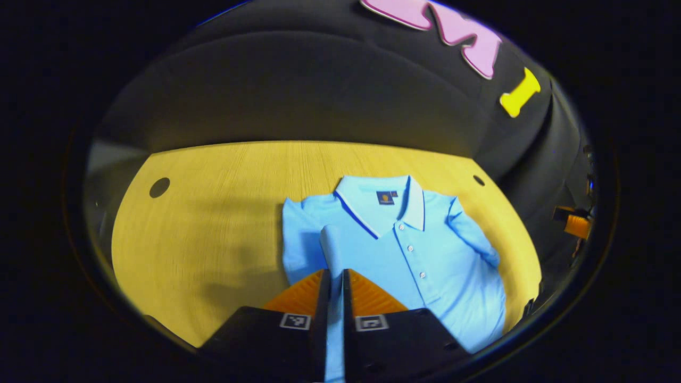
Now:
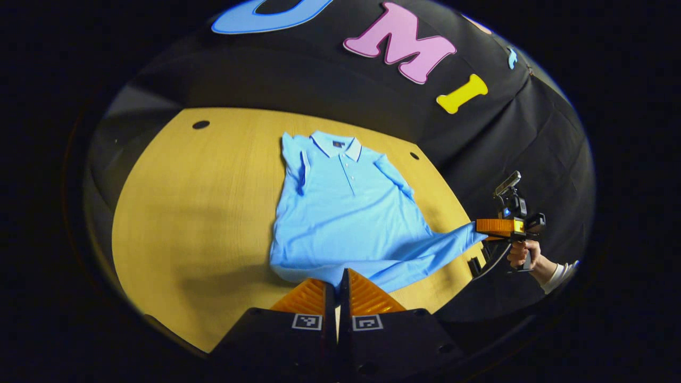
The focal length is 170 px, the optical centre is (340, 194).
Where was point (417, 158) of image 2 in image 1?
[482, 184]
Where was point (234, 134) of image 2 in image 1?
[198, 208]
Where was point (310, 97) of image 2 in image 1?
[321, 111]
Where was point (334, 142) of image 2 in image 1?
[379, 195]
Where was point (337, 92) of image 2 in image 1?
[369, 97]
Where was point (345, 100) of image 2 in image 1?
[384, 109]
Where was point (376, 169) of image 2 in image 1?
[451, 234]
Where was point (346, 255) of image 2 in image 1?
out of view
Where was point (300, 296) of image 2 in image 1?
on the gripper
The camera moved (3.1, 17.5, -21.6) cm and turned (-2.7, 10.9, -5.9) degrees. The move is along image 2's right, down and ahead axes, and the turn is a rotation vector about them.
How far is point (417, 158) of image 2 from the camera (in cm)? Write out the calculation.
Same point in image 1: (482, 184)
Lens distortion: too large to triangulate
Depth ≈ 73.3 cm
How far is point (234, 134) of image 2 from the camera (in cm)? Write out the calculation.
Same point in image 1: (198, 208)
Lens distortion: too large to triangulate
Depth ≈ 36.6 cm
